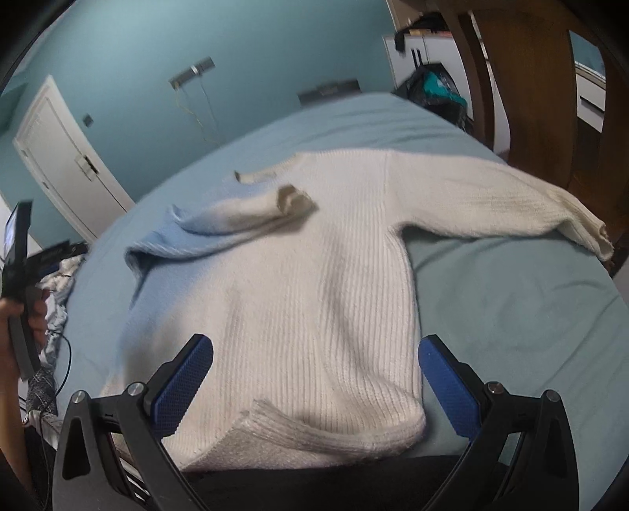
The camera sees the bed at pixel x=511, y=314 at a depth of 0.19 m.
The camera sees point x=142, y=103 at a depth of 1.13 m.
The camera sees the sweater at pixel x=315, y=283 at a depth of 0.27 m.
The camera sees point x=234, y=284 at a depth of 0.32 m.
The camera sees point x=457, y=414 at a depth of 0.07 m.
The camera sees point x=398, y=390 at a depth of 0.17 m.
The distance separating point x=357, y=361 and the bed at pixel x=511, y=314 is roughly 0.17 m.
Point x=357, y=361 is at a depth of 0.20 m.
